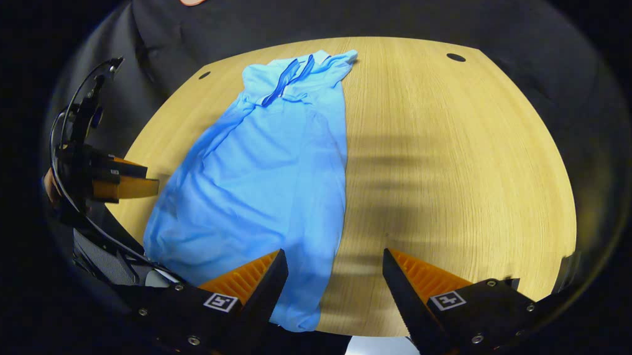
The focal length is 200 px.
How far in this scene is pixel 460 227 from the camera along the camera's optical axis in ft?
0.545

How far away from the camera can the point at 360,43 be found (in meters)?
0.442

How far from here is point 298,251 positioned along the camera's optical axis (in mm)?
187

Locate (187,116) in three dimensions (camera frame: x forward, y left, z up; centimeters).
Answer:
(40.9, 33.3, 17.0)

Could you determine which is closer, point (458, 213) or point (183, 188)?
point (458, 213)

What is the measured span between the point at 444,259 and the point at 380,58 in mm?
464

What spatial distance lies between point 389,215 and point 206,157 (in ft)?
0.911

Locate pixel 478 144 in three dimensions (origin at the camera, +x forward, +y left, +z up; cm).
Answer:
(20.6, -22.6, 4.9)

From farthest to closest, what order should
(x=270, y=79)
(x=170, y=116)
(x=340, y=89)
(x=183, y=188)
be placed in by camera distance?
(x=170, y=116), (x=270, y=79), (x=340, y=89), (x=183, y=188)

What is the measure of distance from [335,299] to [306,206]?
4.59 inches

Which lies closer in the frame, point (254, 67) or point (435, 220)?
point (435, 220)

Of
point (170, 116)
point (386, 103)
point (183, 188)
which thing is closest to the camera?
point (183, 188)

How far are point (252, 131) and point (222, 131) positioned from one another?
0.058m

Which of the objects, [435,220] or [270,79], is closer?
[435,220]

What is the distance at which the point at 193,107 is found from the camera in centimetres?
42.7

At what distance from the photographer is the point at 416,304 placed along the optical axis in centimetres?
7.1

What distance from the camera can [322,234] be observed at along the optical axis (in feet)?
0.626

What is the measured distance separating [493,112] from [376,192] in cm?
28.0

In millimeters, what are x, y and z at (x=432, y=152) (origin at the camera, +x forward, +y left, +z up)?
(219, -147, 34)

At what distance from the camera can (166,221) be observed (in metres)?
0.231

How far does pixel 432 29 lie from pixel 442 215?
623mm

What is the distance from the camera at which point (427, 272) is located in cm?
9.8

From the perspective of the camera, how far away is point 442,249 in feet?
0.529
